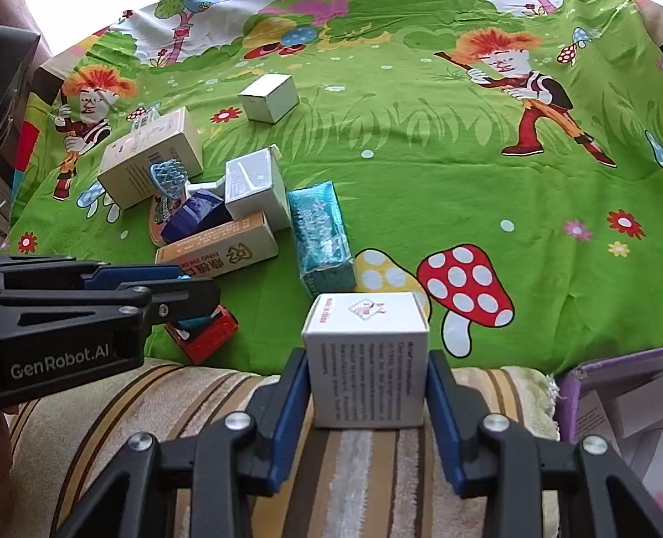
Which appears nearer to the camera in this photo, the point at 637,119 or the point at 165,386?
the point at 165,386

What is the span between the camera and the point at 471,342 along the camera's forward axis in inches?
6.81

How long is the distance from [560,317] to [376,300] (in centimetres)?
12.4

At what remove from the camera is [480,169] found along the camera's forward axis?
0.775 ft

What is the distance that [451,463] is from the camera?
0.225 ft

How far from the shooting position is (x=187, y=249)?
204mm

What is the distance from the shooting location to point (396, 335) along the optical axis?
0.341 feet

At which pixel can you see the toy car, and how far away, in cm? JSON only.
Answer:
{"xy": [209, 337], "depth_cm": 18.1}

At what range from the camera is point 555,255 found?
0.19 metres

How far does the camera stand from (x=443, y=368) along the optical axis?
103mm

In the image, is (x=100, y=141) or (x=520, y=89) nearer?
(x=520, y=89)

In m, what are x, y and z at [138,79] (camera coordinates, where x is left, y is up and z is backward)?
(0.329, 0.308, -0.434)

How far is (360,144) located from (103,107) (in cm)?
42.8

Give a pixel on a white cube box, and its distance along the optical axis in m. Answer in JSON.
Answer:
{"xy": [367, 367], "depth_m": 0.107}

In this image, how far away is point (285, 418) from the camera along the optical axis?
85 millimetres

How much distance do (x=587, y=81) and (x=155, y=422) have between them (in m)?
0.45

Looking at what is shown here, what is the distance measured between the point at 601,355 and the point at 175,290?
226 millimetres

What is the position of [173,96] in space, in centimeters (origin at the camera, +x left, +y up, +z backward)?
(24.4, 25.6, -42.5)

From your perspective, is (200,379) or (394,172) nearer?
(200,379)
